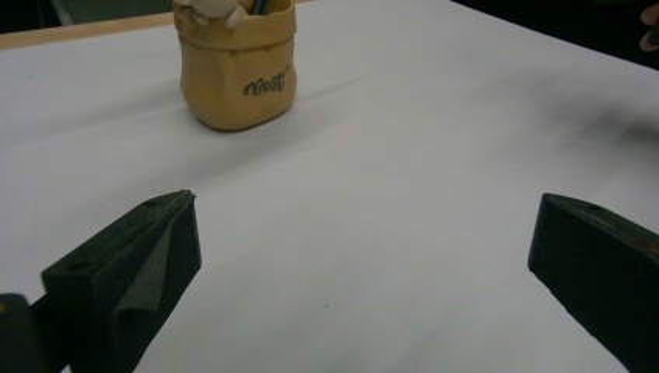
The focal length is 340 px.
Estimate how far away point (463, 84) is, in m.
0.339
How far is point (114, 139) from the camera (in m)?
0.227
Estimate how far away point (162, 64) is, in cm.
30.9
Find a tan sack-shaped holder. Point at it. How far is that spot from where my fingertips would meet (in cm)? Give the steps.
Where the fingertips would meet: at (358, 209), depth ≈ 11.4 cm
Tan sack-shaped holder: at (238, 78), depth ≈ 21.7 cm
Forward = object depth − fingertip depth = 21.7 − 11.4 = 10.3 cm
Right of the fingertips ≈ -6.9 cm
Down from the fingertips ≈ -7.8 cm
Straight-line distance = √(forward² + right² + down²) = √(10.3² + (-6.9)² + (-7.8)²) = 14.6 cm
